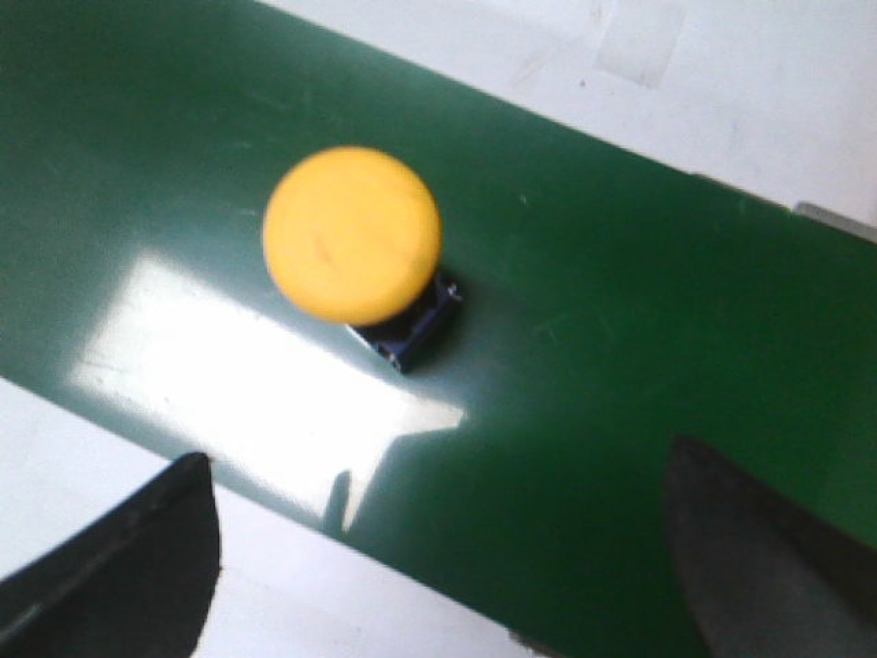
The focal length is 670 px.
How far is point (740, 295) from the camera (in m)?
0.209
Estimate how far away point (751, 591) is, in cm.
8.8
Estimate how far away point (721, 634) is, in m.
0.098
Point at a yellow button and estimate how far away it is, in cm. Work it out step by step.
Position in the image: (352, 237)
Endpoints: (271, 195), (432, 275)
Size in the image = √((432 - 271)² + (275 - 195)²) = 180 px
Physical size ≈ 3.6 cm
Distance from the camera = focal length × physical size / size in the image = 670 × 3.6 / 180 = 13.4 cm
